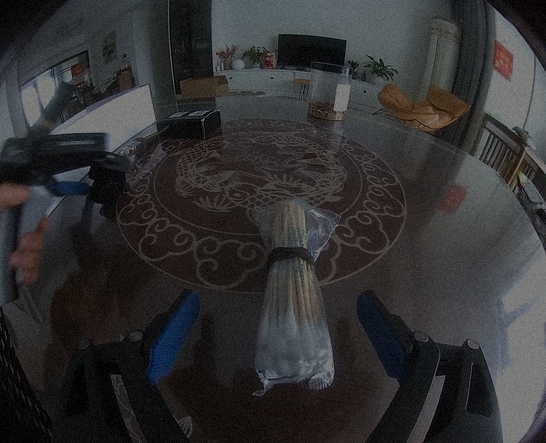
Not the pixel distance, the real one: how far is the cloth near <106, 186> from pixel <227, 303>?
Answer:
191 mm.
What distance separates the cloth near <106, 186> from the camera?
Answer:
172 mm.
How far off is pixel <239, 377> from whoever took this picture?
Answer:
97 mm.
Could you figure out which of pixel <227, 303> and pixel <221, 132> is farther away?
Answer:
Pixel <221, 132>.
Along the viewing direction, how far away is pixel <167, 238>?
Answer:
161 mm.
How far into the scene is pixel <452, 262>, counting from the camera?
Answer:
149 mm.
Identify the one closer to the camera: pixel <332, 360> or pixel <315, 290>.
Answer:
Pixel <332, 360>.
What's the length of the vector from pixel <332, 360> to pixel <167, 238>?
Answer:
153 mm.
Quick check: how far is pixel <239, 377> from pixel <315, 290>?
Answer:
67 mm.
